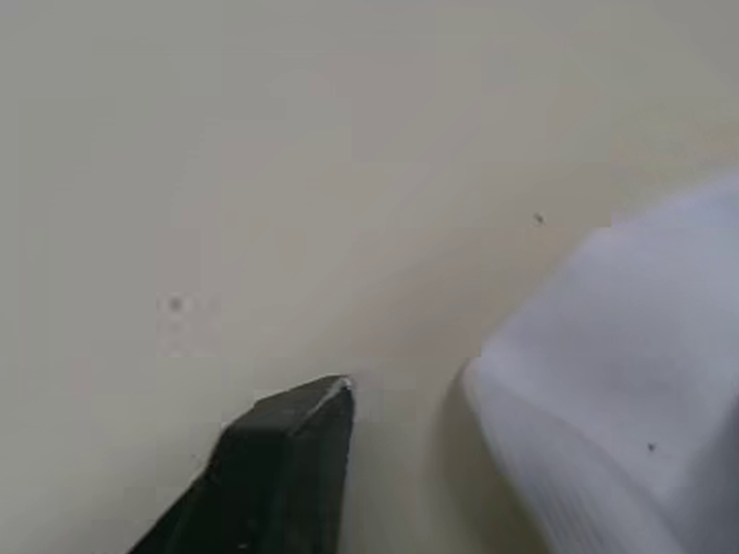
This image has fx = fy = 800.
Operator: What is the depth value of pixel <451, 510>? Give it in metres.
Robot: 0.102 m
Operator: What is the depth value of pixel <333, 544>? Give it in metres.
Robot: 0.085 m
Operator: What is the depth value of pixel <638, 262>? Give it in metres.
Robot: 0.108 m
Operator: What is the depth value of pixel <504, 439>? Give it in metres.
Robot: 0.094 m
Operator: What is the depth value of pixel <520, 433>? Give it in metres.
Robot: 0.093 m
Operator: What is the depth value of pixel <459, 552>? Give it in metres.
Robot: 0.098 m
